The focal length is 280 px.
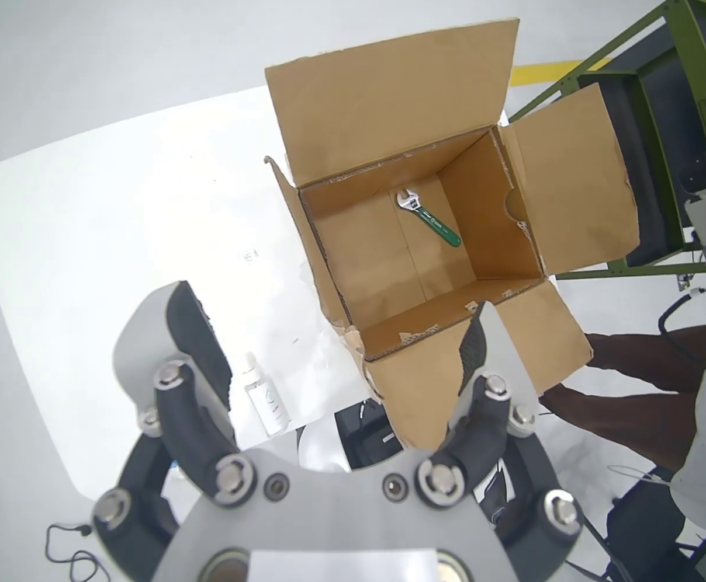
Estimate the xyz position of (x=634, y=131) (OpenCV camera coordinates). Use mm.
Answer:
(979, -553, 918)

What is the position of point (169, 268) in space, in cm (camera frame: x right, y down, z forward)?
(-30.6, -3.8, 44.4)

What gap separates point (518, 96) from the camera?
4.387 feet

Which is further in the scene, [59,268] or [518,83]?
[518,83]

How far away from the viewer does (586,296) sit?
56.03 inches

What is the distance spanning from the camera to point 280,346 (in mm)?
489

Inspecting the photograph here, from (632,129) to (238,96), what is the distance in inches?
49.90

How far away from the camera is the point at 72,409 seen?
1.336ft

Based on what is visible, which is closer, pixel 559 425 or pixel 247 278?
pixel 247 278

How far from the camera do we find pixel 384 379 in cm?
33.7

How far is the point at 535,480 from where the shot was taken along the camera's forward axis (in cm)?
7.5

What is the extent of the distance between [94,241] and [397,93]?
0.505 m

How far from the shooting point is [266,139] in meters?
0.479

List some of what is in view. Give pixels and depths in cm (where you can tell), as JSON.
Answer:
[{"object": "green metal rack", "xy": [646, 97]}, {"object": "bottle", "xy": [264, 394], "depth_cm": 44.9}, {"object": "wrench", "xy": [427, 216], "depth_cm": 52.8}]

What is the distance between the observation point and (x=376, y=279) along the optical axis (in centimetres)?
51.6

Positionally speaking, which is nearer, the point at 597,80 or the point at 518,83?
the point at 597,80

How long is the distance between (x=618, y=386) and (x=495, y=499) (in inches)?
43.70

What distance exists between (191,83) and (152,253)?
101.9 cm
